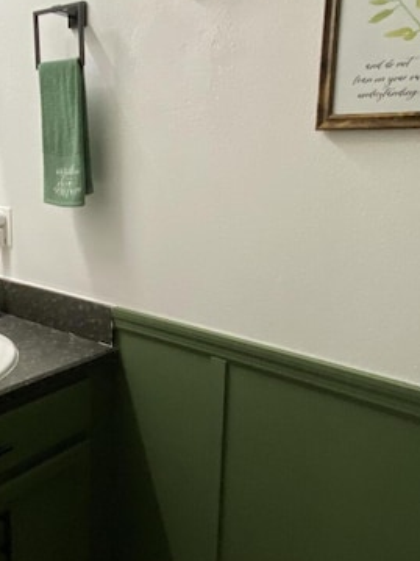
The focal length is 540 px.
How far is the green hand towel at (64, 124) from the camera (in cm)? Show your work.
Edge pixels: (61, 59), (68, 208)
Actual size ≈ 34.7 cm
Size in pixels = √((68 − 61)² + (208 − 59)²) = 149 px
Distance from the camera = focal length × actual size / size in pixels = 540 × 34.7 / 149 = 125.8 cm
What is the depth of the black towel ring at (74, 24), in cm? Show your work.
Edge pixels: (81, 0), (81, 66)
Actual size ≈ 15.2 cm
Size in pixels = 66 − 0 = 66 px
Distance from the camera = focal length × actual size / size in pixels = 540 × 15.2 / 66 = 124.4 cm
